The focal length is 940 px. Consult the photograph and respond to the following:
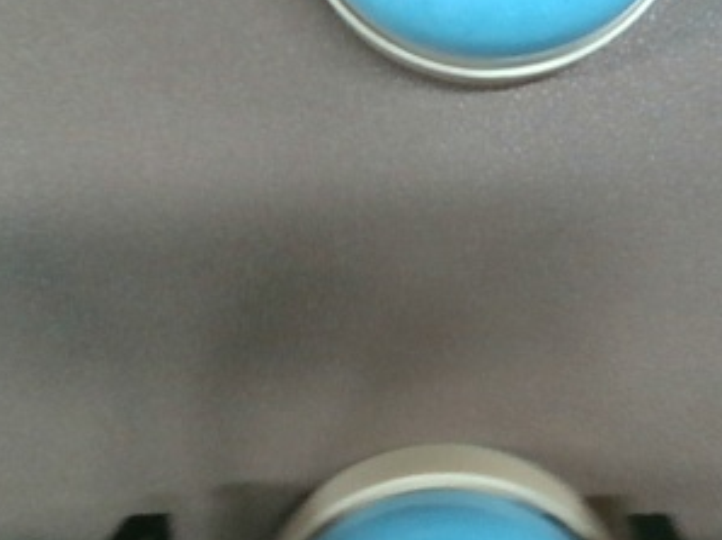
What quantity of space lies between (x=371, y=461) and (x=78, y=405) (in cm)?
5.1

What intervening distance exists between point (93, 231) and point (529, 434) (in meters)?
0.081

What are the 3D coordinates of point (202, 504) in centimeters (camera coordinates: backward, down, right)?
(-16.7, 4.0, -2.7)

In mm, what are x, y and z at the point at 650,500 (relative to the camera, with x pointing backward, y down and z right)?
(-157, 39, 49)

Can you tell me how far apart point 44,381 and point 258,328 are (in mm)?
38

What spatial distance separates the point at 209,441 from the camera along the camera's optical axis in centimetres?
16.5

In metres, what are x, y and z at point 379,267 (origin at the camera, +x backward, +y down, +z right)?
(-0.157, -0.001, 0.003)

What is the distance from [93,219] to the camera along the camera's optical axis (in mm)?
162

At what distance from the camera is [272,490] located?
16.5cm

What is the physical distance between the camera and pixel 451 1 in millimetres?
120

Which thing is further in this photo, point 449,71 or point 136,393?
point 136,393

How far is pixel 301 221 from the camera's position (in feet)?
0.516

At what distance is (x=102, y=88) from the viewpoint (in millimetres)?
158

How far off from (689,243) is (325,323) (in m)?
0.062

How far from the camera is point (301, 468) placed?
0.537ft

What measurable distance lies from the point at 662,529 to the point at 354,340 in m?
0.057

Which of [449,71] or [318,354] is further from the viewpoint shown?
[318,354]

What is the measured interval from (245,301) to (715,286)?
3.07 inches

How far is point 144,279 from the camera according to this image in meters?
0.162

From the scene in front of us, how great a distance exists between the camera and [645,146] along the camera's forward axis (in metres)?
0.148

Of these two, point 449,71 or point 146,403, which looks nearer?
point 449,71
